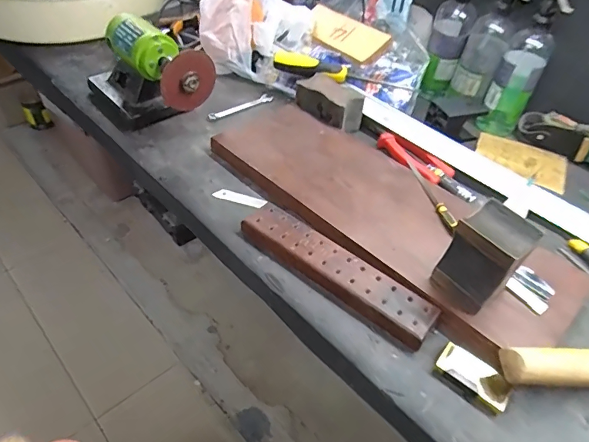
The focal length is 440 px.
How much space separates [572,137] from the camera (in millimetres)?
708

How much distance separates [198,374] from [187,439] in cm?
16.2

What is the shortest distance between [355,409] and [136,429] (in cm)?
59.3

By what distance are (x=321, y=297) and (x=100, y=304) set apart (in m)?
1.177

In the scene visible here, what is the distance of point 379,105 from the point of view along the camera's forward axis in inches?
27.97

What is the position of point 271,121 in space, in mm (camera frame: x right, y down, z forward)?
(-37, -164, 722)

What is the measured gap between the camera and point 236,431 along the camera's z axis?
3.668 ft

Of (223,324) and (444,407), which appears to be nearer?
(444,407)

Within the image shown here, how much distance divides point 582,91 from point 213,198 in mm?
692

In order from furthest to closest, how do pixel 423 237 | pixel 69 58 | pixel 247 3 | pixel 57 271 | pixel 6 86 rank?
1. pixel 6 86
2. pixel 57 271
3. pixel 69 58
4. pixel 247 3
5. pixel 423 237

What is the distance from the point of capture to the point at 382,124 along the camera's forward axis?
2.325ft

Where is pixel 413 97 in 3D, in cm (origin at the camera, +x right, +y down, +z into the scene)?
(21.1, -21.8, 77.3)

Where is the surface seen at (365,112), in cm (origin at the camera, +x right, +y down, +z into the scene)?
(11.5, -17.7, 71.1)

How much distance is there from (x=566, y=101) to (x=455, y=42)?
24.4 centimetres

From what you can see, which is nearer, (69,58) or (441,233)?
(441,233)

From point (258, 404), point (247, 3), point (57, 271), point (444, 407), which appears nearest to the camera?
point (444, 407)

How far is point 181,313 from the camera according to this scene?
1.328m

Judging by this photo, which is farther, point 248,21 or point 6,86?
point 6,86

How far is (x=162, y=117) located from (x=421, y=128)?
427mm

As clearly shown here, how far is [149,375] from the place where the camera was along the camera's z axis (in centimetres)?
121.7

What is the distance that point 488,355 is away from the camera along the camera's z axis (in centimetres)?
43.5

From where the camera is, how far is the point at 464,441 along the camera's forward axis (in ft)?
1.285

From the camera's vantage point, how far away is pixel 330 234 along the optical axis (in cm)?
55.1
